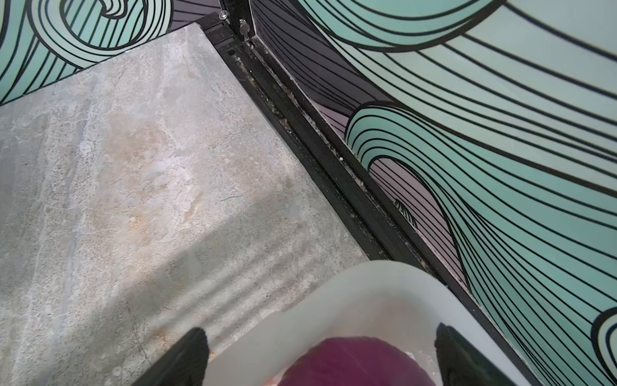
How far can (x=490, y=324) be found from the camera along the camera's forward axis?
238 mm

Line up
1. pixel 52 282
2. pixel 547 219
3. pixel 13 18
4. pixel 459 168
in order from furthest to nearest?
pixel 13 18
pixel 52 282
pixel 459 168
pixel 547 219

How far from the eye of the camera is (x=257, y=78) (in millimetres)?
308

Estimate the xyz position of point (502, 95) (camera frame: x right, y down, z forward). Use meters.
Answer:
(0.103, -0.048, 0.132)

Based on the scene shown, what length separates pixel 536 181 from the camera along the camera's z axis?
0.14 m

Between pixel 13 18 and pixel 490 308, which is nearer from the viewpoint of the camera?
pixel 490 308

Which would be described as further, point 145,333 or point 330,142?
point 330,142

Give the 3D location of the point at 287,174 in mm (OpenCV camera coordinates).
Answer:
(-18, -16, 239)

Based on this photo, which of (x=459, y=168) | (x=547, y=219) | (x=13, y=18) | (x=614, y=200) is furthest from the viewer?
(x=13, y=18)

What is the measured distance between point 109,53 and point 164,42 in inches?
2.98

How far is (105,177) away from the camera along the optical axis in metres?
0.24

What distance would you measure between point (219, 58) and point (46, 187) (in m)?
0.20

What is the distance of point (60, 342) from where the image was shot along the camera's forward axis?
192mm

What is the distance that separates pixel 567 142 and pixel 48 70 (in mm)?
462

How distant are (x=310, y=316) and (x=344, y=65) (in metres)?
0.20

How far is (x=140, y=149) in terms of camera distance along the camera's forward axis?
25.0 cm

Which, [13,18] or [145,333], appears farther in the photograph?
[13,18]

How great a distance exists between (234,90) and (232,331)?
214mm

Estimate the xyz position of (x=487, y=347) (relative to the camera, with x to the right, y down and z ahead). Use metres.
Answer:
(0.068, 0.055, 0.094)

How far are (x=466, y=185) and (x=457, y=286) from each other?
0.12 meters

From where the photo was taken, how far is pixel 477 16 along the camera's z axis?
124 mm

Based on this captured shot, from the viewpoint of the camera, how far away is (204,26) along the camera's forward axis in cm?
33.3

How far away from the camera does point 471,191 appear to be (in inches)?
7.21
